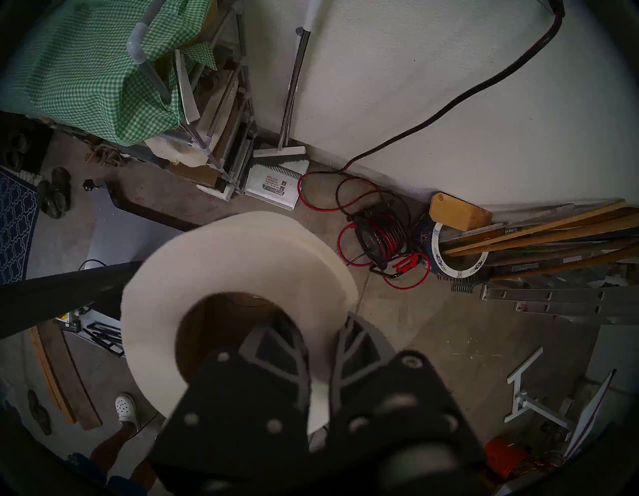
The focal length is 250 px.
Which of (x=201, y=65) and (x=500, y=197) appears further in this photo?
(x=500, y=197)

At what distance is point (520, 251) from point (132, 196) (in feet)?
6.373

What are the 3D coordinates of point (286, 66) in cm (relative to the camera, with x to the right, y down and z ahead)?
(-7.9, -47.5, 61.0)

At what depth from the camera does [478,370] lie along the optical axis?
153.0 cm

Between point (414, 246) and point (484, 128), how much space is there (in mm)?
668

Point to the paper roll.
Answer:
[239,263]

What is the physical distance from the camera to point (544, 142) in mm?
533

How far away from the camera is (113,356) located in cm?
111.9

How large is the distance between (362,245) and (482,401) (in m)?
1.558

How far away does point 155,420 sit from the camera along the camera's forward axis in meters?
1.158

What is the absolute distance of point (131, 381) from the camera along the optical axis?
1137 mm

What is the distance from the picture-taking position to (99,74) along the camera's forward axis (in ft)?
0.766

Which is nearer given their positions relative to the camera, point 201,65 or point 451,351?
point 201,65

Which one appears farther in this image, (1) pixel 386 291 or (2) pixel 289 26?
(1) pixel 386 291

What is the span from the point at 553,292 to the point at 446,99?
3.972 ft

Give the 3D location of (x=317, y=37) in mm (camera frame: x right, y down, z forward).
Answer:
(2, -454, 485)

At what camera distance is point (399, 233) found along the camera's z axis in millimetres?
1135

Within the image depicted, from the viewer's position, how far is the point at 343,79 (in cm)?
60.2
